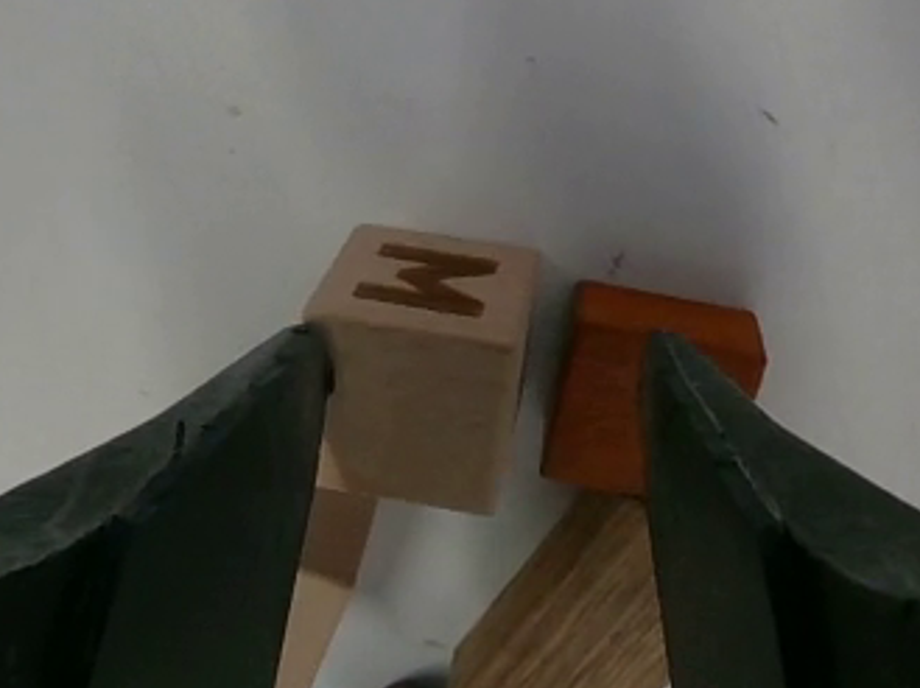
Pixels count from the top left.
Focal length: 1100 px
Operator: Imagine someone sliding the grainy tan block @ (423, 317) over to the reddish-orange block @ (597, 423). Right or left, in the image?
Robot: Right.
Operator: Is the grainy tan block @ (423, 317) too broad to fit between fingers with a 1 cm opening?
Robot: Yes.
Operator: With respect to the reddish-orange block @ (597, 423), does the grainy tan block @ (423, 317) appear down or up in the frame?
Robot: Up.
